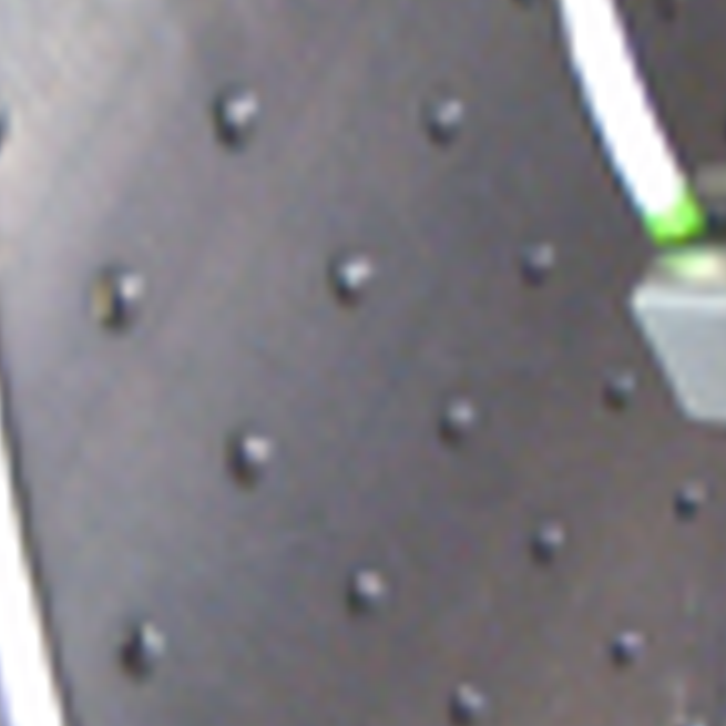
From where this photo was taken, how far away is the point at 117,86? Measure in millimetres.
133 mm
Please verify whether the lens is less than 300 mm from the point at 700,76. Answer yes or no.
yes
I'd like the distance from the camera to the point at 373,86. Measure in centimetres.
15.3 cm
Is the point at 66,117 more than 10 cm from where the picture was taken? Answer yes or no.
yes
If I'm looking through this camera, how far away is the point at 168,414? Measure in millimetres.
138 mm
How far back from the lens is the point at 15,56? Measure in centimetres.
12.5 cm
